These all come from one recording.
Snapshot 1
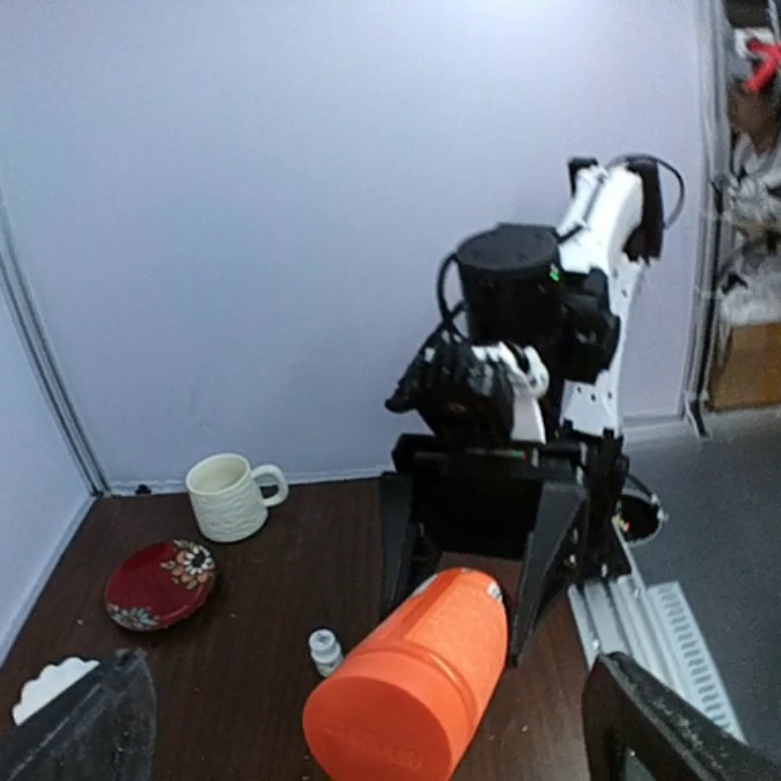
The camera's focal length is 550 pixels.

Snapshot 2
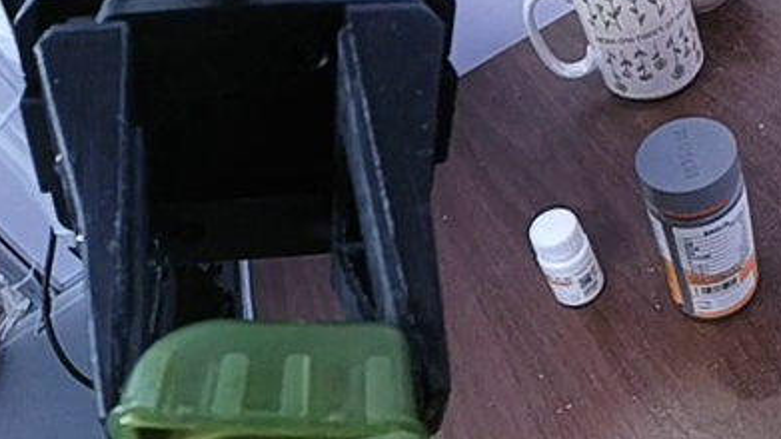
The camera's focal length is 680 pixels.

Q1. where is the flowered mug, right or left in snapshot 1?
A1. left

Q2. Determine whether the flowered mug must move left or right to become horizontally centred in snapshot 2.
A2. left

